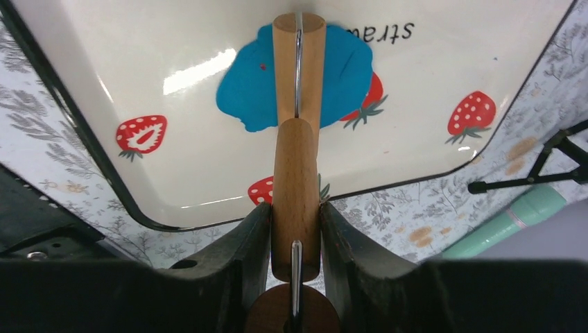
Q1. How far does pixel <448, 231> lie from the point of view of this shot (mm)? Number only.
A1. 494

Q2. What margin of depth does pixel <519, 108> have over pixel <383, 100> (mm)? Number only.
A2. 63

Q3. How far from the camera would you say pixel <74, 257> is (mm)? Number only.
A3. 277

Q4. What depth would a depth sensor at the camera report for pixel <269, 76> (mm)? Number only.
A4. 208

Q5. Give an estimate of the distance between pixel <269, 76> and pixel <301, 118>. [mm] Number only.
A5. 46

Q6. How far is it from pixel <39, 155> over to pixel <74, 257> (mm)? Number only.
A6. 119

